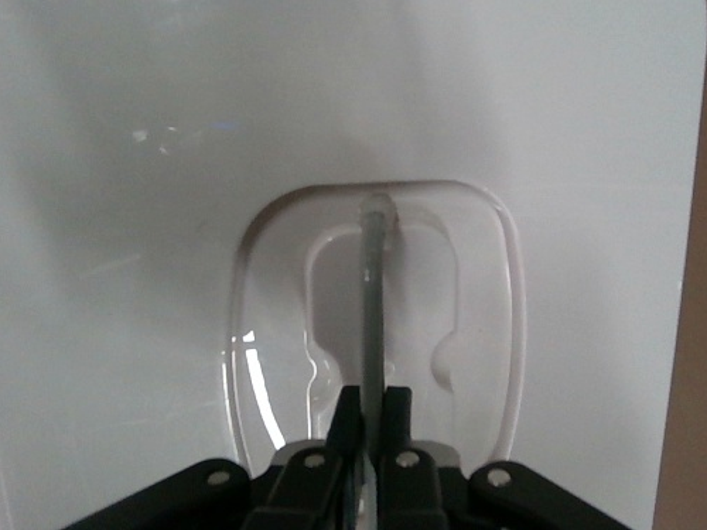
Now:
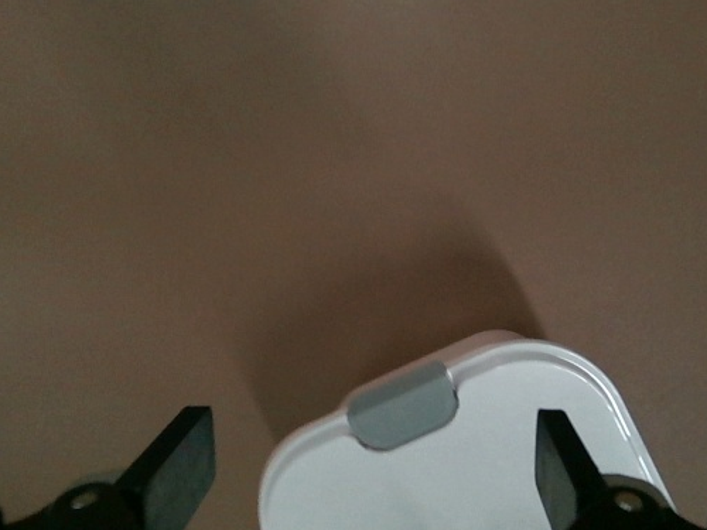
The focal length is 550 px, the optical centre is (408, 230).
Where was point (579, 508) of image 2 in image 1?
on the gripper
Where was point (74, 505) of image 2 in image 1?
on the gripper
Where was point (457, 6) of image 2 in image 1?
out of view
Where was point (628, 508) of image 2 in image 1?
on the gripper
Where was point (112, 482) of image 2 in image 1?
on the gripper
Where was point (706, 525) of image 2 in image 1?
on the gripper
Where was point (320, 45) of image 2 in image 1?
out of view
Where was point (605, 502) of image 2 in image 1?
on the gripper
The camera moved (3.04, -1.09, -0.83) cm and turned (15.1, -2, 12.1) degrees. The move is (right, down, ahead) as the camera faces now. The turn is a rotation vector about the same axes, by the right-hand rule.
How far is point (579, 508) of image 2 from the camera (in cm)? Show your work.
Same point in image 1: it moves with the camera, so can't triangulate
Depth ≈ 11.2 cm
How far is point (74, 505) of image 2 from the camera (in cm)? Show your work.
Same point in image 1: it moves with the camera, so can't triangulate
Depth ≈ 10.3 cm
